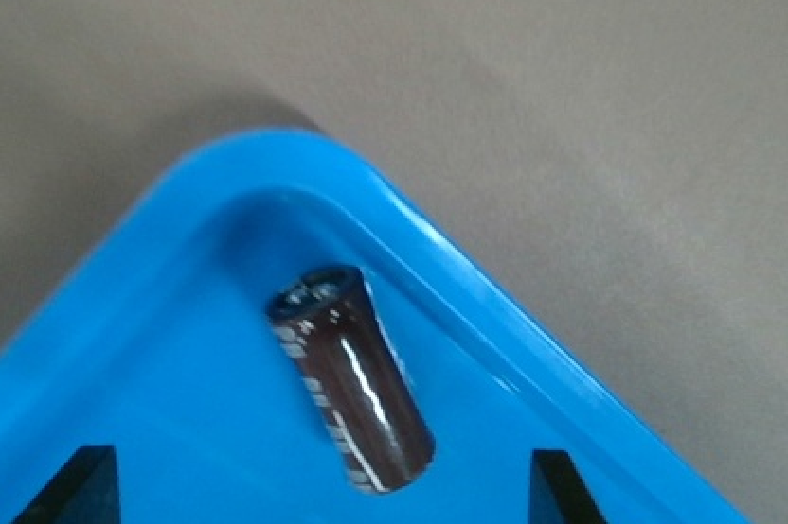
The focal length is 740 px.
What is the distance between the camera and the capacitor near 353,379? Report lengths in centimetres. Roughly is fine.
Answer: I'd say 20 cm.
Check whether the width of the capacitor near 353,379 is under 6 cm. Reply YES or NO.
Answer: YES
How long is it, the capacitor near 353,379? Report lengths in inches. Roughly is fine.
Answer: I'd put the capacitor near 353,379 at 3 in.
